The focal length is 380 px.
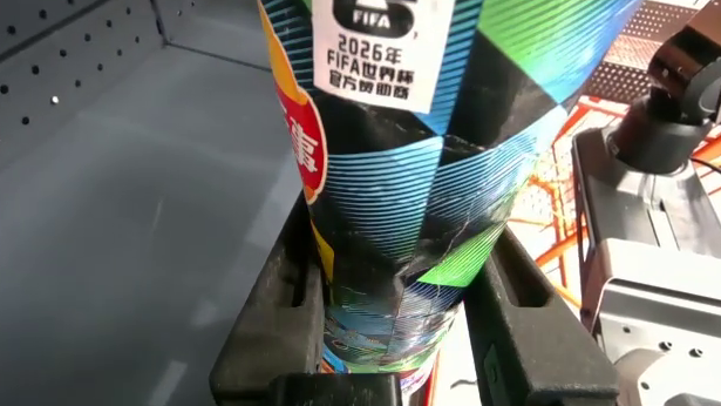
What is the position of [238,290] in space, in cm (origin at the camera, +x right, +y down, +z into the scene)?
(-6.5, 4.6, 20.2)

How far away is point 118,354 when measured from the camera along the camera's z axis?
170mm

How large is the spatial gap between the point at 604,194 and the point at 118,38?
53.7cm

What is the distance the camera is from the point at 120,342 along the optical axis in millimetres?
174

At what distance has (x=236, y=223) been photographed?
22.6 centimetres

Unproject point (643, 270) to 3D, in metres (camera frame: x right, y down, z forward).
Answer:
(0.285, 0.068, 0.384)

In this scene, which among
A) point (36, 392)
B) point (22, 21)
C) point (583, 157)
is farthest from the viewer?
point (583, 157)

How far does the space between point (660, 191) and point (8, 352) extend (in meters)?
0.60

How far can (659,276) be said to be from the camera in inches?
14.97

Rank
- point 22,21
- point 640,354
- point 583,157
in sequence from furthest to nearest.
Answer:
1. point 583,157
2. point 640,354
3. point 22,21

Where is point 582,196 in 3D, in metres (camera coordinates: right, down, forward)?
(0.281, -0.008, 0.486)

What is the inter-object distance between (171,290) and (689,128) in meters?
0.53

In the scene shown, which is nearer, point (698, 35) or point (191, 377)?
point (191, 377)

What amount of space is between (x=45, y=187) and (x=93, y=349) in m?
0.13

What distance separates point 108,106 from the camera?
11.51 inches

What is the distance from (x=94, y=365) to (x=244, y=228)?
9.6 centimetres

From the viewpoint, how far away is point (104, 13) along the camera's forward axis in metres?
0.29

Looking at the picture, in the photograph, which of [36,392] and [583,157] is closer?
[36,392]

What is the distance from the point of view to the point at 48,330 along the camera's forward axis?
171 mm

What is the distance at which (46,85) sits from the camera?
10.32 inches

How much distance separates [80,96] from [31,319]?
0.19 m

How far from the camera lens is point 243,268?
8.27 inches

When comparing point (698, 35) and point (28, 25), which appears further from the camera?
point (698, 35)
